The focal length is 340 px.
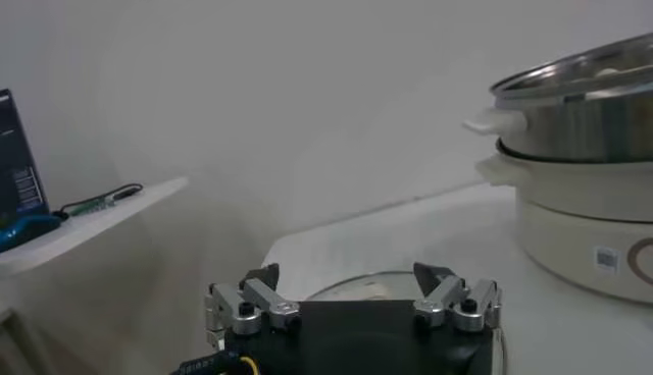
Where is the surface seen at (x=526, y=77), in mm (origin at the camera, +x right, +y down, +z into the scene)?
(273, -156, 460)

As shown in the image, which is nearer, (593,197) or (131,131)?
(593,197)

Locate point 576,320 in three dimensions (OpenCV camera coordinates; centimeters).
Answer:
(24.2, 12.7, 32.4)

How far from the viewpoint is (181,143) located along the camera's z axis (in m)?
0.754

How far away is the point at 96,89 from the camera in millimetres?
733

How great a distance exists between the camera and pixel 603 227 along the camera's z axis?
312mm

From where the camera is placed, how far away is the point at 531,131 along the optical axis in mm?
337

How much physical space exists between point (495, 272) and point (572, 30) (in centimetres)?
52.2

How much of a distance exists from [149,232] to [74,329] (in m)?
0.419

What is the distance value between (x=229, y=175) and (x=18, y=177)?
15.10 inches

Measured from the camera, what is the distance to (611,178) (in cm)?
28.8

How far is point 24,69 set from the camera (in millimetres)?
733

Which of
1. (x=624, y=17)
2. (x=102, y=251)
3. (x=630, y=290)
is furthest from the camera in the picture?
(x=102, y=251)

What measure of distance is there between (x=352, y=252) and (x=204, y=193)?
0.396 meters

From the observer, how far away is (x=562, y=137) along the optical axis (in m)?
0.308

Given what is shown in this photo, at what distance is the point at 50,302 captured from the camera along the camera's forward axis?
923 mm

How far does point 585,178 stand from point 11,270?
0.588 metres

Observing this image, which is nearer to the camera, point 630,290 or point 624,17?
point 630,290

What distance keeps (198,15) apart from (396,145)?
484mm

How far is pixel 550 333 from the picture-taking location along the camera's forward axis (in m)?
0.319

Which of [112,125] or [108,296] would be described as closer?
[112,125]

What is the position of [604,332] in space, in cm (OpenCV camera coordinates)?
(25.1, 13.0, 30.3)

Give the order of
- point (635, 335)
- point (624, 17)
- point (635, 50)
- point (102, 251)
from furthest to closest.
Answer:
point (102, 251) → point (624, 17) → point (635, 50) → point (635, 335)
